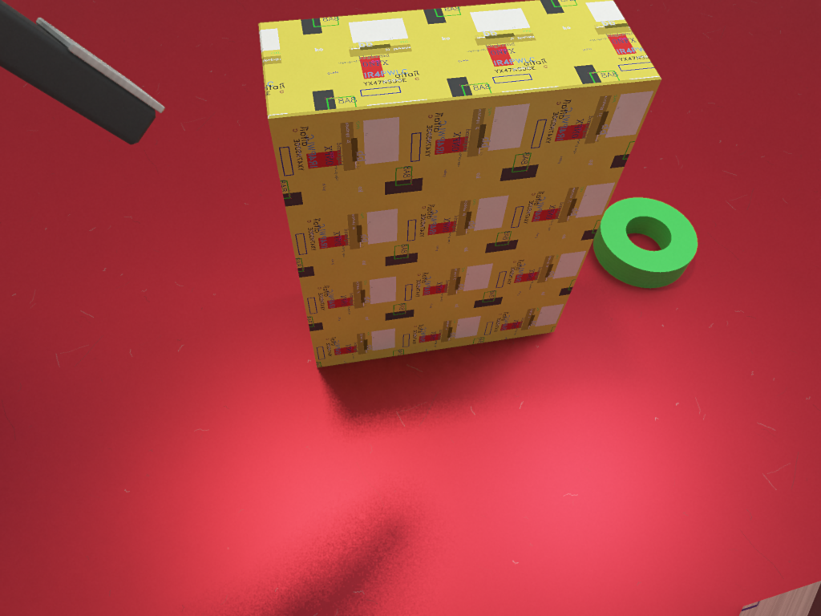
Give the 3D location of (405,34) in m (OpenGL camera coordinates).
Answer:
(-0.002, 0.114, -0.268)

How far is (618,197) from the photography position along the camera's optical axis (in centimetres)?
49.4

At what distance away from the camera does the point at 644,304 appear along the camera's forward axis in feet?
1.45

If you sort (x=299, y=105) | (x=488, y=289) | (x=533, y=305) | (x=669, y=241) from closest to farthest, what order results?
(x=299, y=105)
(x=488, y=289)
(x=533, y=305)
(x=669, y=241)

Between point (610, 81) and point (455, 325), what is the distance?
17.9 cm

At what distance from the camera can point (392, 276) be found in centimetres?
33.8

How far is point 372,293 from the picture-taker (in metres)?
0.35

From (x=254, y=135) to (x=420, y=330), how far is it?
0.24 meters

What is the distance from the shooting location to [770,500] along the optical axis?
0.37 meters

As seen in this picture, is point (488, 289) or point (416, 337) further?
point (416, 337)

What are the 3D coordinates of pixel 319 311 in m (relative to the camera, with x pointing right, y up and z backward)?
(-0.050, -0.002, -0.353)

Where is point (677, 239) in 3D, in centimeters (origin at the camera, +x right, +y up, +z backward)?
(18.7, 4.8, -44.8)

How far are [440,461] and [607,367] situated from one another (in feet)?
0.41

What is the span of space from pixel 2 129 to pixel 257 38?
0.23 meters

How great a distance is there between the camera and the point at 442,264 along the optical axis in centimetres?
33.7

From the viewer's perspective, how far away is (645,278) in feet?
1.44

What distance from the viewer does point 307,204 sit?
0.28 meters

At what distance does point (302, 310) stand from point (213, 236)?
3.67 inches

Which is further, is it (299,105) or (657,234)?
(657,234)

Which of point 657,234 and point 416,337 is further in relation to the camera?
point 657,234

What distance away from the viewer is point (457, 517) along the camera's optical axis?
0.36 m

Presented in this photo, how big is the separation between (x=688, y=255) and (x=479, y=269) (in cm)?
18.1

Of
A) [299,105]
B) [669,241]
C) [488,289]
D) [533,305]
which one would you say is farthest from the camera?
[669,241]
